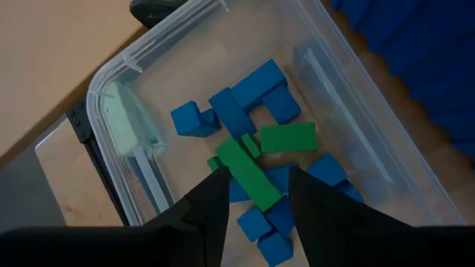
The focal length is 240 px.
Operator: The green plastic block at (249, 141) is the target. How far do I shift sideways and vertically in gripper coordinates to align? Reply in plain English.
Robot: Go 0.1 centimeters right and 4.5 centimeters down.
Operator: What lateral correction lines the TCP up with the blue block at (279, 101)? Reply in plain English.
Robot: 3.4 centimeters right.
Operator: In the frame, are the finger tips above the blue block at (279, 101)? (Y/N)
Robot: N.
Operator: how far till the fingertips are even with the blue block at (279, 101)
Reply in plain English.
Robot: Approx. 16.8 centimeters.
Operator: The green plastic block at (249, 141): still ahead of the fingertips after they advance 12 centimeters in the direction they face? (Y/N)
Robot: Y
